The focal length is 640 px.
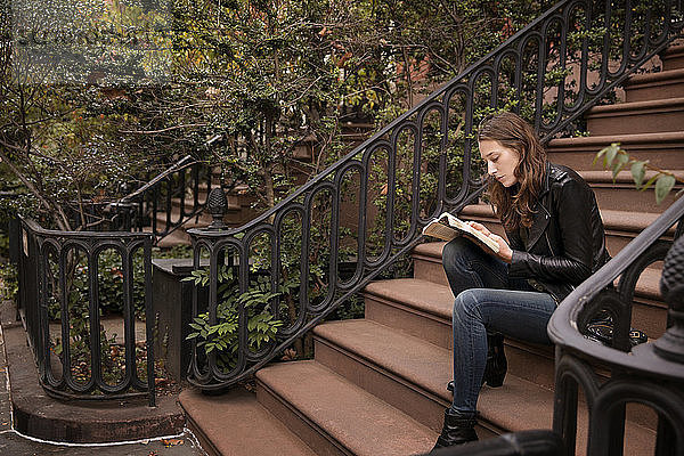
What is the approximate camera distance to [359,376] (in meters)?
3.62

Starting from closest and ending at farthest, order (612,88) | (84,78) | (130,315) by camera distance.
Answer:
(130,315)
(612,88)
(84,78)

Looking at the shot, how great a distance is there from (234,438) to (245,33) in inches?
110

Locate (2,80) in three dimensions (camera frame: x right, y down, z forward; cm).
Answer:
(-248, -108, 466)

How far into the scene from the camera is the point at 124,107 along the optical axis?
17.7 feet

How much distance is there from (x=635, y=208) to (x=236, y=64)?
299 cm

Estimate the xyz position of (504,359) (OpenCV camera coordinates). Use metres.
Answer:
(0.76, 0.62, 2.98)

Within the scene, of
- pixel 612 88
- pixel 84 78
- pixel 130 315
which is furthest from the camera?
pixel 84 78

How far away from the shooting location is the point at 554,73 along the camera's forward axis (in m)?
4.60

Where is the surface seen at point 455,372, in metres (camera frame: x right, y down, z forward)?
(0.48, 0.61, 2.69)

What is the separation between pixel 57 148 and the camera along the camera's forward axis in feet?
20.6

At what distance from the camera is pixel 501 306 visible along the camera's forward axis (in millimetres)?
2670

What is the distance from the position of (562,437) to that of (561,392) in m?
0.12

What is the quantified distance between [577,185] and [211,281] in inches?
85.4

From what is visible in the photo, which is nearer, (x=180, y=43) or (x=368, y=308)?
(x=368, y=308)

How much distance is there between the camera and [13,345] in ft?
16.7

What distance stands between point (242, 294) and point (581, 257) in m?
2.03

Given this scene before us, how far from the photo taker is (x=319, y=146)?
5.39 m

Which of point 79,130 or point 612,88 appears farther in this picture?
point 79,130

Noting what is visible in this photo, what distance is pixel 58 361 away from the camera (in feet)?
14.8

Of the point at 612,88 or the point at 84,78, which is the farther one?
the point at 84,78

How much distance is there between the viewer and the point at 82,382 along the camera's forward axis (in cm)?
427

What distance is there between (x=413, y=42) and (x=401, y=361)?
3.01 meters
